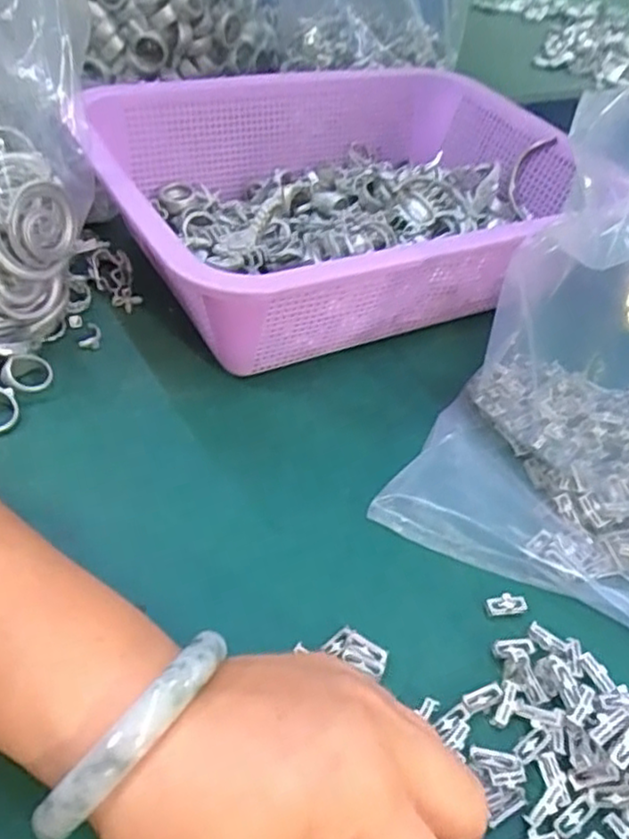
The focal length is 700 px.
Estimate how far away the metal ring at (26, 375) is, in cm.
33.7
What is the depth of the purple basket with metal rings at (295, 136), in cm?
43.4
